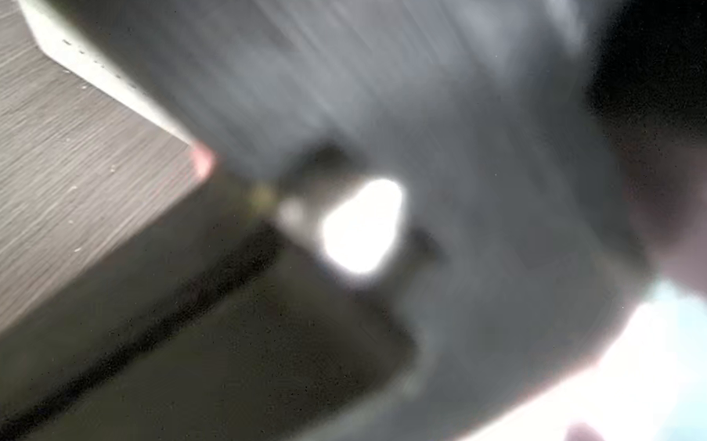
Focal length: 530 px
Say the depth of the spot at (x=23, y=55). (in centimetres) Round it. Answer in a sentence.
The camera is 36 cm from the spot at (x=23, y=55).
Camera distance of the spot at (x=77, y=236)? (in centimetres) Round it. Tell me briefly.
Looks like 35 cm.
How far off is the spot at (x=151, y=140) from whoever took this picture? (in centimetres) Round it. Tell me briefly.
Close to 39 cm.
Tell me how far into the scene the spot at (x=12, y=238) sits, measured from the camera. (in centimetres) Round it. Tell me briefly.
About 33 cm from the camera.
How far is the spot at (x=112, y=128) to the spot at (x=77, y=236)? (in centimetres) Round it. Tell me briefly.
roughly 7 cm
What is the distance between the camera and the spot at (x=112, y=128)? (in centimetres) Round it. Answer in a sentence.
That's 38 cm.
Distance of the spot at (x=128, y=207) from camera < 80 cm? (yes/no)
Yes
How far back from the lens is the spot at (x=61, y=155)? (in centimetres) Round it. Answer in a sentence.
I'd estimate 36 cm.
